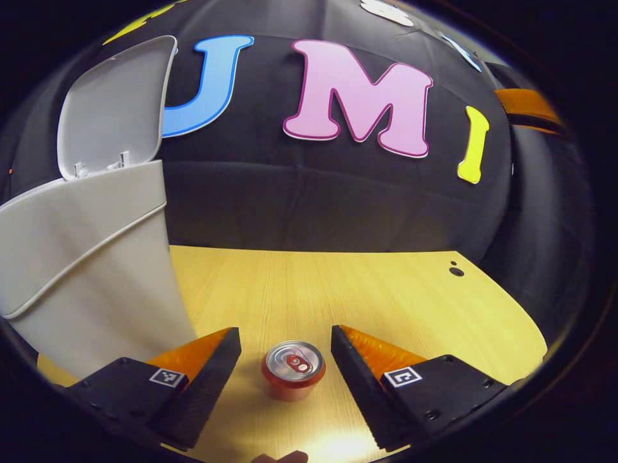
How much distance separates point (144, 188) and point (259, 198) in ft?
1.068

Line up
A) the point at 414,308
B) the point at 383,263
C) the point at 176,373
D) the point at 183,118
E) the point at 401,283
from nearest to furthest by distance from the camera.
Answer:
1. the point at 176,373
2. the point at 183,118
3. the point at 414,308
4. the point at 401,283
5. the point at 383,263

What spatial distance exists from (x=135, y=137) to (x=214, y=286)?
36.6 cm

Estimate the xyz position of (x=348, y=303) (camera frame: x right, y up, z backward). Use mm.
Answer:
(87, -171, -407)

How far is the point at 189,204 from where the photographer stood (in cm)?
41.4

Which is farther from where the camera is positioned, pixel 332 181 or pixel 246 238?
pixel 246 238

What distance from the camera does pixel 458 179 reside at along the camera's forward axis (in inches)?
19.14

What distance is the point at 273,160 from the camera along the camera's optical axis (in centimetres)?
39.4

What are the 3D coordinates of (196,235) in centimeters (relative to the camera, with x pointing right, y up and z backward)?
(-29.0, -1.1, -47.7)

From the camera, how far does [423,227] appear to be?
574 millimetres

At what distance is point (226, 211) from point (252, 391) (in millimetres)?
416

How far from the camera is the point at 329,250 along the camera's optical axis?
0.577 meters

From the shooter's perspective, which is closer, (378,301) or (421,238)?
(378,301)

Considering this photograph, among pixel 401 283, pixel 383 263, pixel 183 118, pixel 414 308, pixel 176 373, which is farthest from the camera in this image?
pixel 383 263

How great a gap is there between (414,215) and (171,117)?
0.666 m

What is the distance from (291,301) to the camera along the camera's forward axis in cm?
39.3

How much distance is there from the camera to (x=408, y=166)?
0.449 metres

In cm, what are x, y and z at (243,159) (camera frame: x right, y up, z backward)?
(-13.0, 16.8, -37.9)

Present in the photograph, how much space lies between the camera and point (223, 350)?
0.098 meters

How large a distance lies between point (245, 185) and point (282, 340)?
0.354m

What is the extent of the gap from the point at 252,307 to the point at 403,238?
0.487m

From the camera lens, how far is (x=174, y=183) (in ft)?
1.224

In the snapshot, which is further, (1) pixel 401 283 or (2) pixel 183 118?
(1) pixel 401 283
